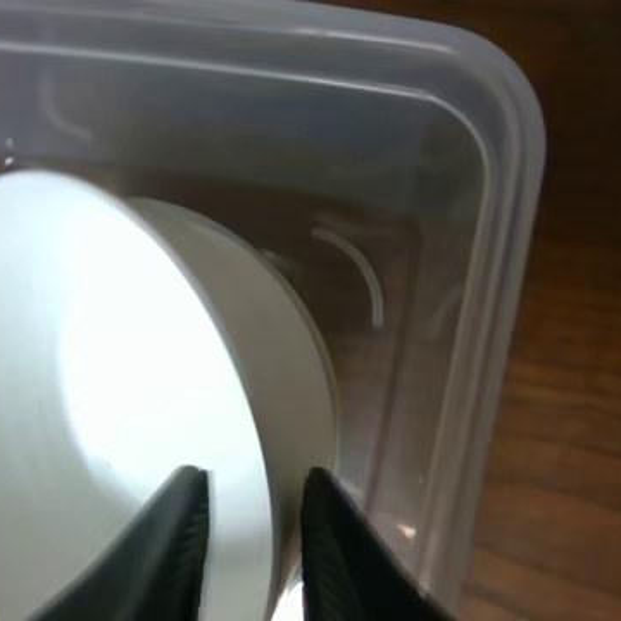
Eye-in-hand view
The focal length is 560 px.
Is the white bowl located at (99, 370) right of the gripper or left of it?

left

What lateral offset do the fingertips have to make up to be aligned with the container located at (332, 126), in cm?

right: 2.7

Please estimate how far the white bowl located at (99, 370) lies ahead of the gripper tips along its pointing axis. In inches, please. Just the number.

2.7

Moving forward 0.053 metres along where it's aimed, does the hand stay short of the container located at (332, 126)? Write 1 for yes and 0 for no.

1

